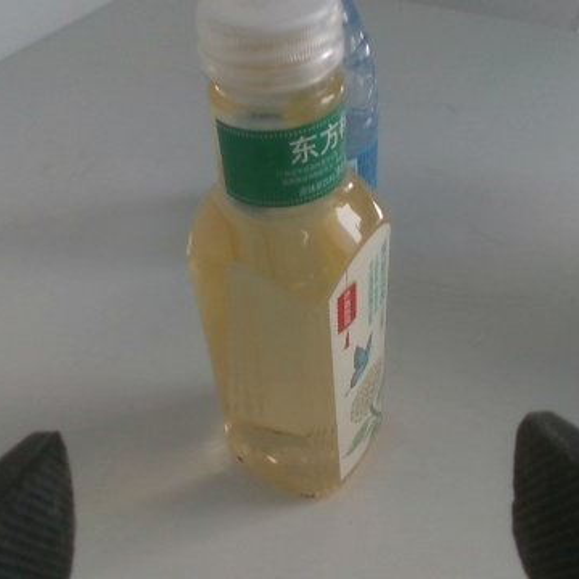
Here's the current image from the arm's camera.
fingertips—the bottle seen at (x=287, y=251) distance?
0.114 metres
